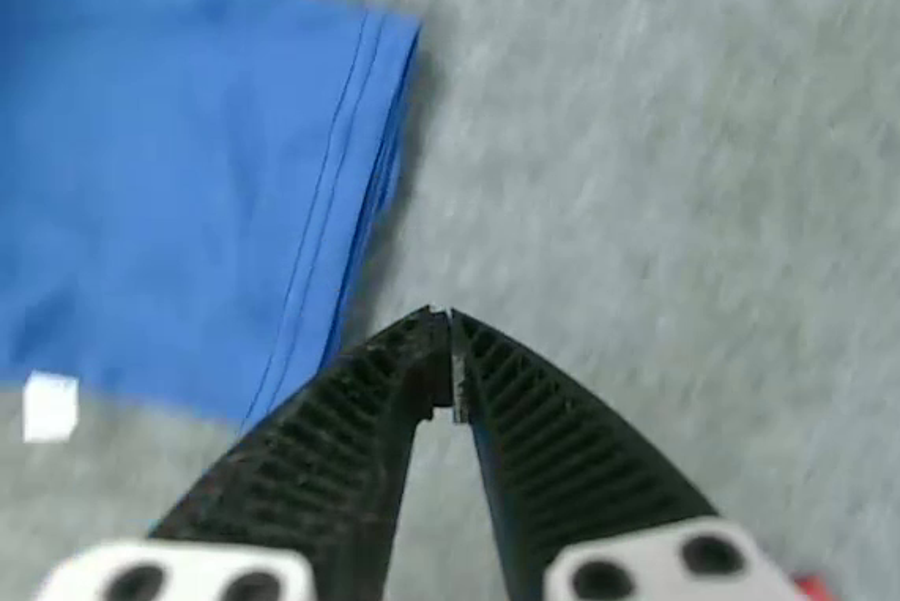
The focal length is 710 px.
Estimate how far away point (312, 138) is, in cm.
24.9
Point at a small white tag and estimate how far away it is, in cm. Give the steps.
Location: (51, 395)
Edges: (50, 374), (50, 440)
Span in pixels = 440 - 374 = 66 px
Actual span ≈ 2.4 cm
Distance = focal length · actual span / span in pixels = 710 · 2.4 / 66 = 25.8 cm
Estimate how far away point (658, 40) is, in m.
0.276
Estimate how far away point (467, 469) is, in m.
0.282
